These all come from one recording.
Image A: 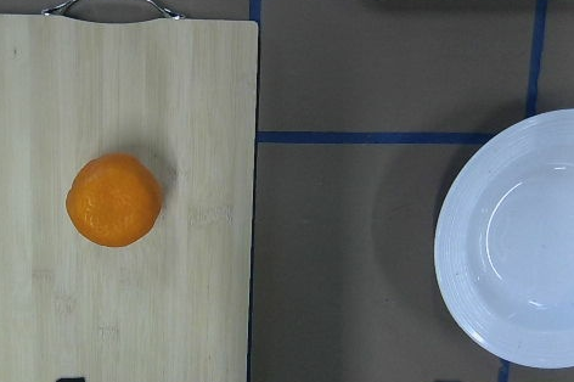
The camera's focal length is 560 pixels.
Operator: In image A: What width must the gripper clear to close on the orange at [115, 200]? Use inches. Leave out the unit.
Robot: 2.8
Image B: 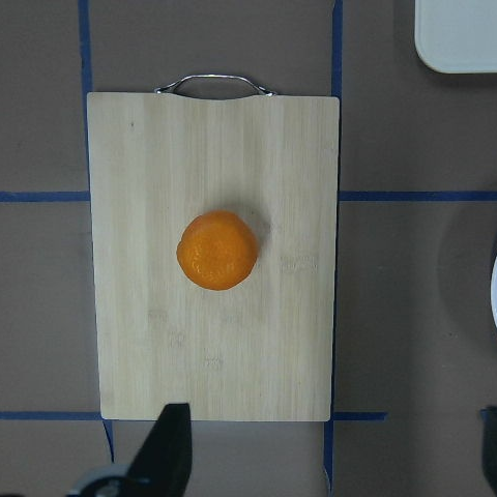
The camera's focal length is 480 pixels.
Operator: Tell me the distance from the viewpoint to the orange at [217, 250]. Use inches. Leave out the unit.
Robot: 16.5
